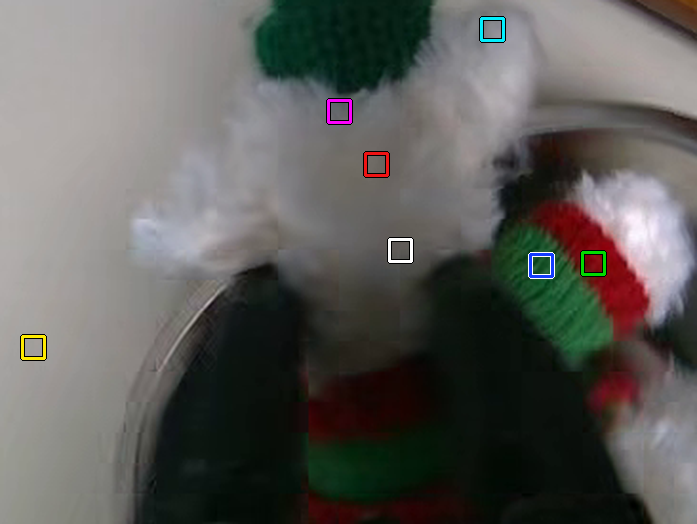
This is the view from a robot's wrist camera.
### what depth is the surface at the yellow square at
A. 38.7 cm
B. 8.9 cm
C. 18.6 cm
C

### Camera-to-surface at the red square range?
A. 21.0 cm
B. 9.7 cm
B

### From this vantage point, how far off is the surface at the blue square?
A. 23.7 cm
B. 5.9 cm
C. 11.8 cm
C

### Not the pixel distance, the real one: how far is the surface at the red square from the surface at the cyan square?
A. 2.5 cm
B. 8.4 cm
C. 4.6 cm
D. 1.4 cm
A

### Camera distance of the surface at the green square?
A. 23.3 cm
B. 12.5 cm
B

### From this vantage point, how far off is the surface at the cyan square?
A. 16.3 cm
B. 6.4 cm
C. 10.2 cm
C

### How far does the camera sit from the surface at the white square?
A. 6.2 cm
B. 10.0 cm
B

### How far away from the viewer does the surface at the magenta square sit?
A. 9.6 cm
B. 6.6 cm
A

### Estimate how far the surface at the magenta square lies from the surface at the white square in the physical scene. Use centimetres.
2.0 cm

